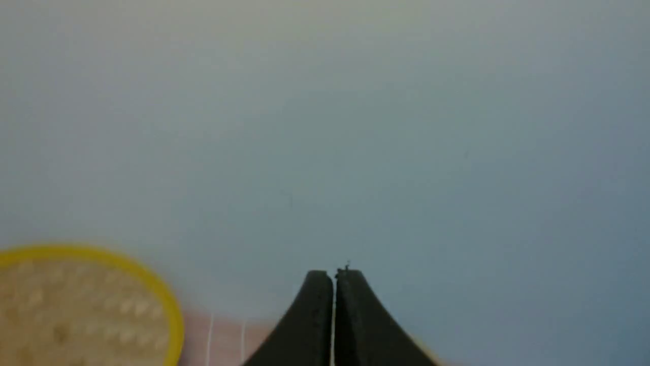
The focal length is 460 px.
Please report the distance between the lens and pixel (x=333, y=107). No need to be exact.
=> 57 centimeters.
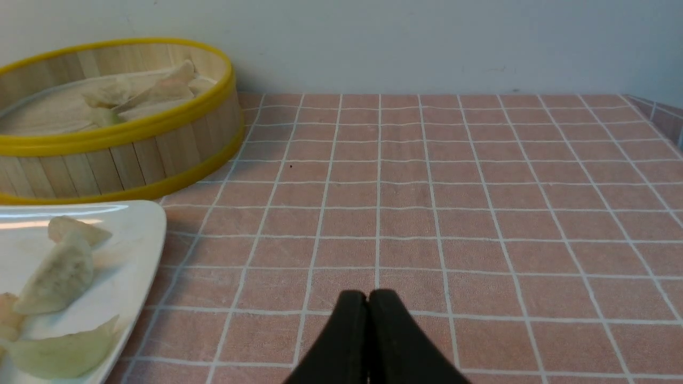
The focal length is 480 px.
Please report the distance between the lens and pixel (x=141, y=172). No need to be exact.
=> 42 centimeters.
